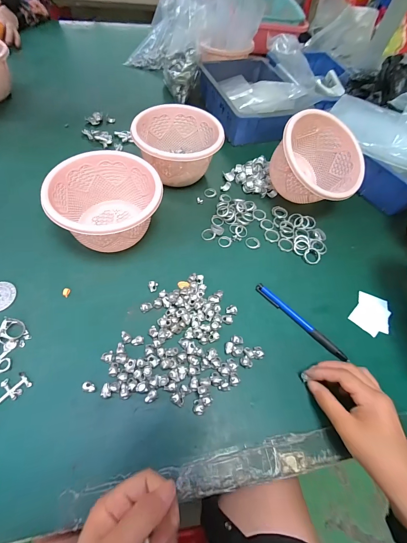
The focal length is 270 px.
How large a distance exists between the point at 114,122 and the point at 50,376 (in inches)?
19.99

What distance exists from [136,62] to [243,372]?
0.808 metres

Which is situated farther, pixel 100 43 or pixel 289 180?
pixel 100 43

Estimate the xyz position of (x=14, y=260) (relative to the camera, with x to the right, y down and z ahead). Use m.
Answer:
(-0.272, -0.018, 0.368)

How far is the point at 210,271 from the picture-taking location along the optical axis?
395 millimetres

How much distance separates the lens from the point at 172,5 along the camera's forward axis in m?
0.647

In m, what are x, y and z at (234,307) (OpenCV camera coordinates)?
(0.039, 0.046, 0.361)

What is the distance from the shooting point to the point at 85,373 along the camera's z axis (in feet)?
0.997

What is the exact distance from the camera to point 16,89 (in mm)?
578

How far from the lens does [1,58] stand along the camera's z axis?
494 millimetres

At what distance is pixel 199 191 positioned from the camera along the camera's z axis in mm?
476

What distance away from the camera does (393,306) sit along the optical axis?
0.397 metres

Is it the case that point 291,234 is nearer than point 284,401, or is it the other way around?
point 284,401

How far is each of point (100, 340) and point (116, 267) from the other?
10.4 cm

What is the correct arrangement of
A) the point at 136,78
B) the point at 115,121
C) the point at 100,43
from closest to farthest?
the point at 115,121 < the point at 136,78 < the point at 100,43

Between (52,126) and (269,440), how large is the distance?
0.660m

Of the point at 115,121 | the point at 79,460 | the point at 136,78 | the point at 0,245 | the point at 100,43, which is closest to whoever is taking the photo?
the point at 79,460

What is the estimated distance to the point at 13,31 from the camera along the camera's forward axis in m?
0.639

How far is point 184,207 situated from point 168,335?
0.726 ft

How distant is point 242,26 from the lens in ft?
1.858

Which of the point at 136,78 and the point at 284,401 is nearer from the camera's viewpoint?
the point at 284,401

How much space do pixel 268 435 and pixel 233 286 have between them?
175 millimetres

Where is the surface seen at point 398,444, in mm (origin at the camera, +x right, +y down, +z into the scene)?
(174, 154, 265)
